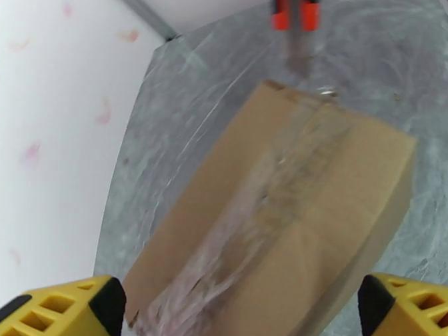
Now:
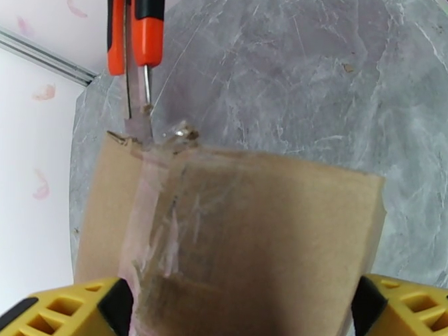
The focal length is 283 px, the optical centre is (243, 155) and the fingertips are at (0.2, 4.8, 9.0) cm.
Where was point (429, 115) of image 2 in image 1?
[443, 147]
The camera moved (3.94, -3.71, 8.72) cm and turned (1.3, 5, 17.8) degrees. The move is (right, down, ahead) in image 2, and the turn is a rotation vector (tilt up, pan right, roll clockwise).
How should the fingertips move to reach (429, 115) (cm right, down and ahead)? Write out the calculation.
Same point in image 1: (443, 147)
Lens distortion: too large to triangulate
Depth: about 19.6 cm
Right of the camera: about 15.7 cm
Down from the camera: about -3.4 cm
From the fingertips = (right, down, depth) - fingertips = (15.7, -3.4, 19.6) - (0.2, 4.8, 9.0) = (15.5, -8.2, 10.6) cm
Would closing now pinch that exact spot? no
